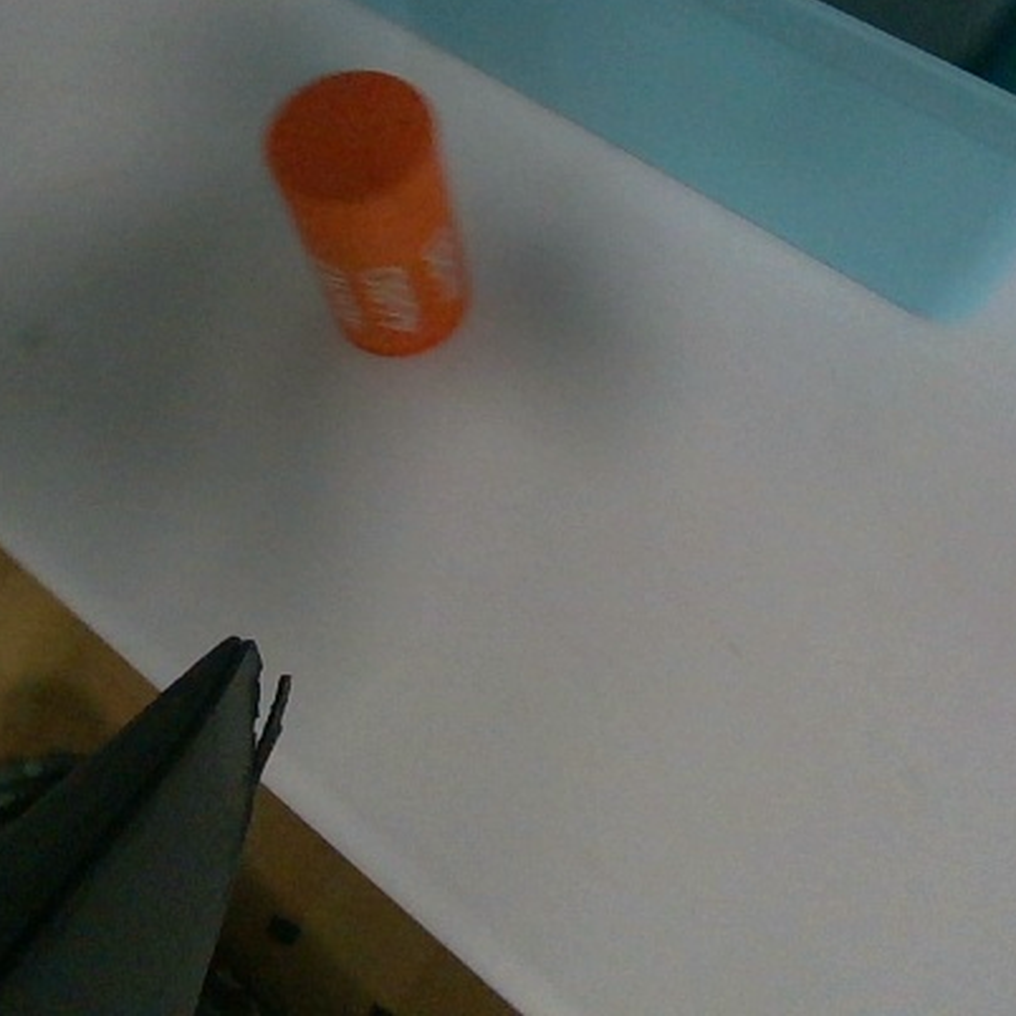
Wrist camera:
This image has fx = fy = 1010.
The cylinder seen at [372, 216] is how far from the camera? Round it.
The cylinder seen at [372, 216] sits about 10 inches away.
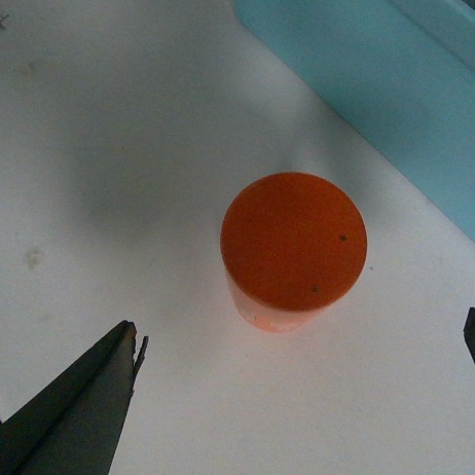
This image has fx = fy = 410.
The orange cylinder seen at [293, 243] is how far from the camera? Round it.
The orange cylinder seen at [293, 243] sits about 5 inches away.
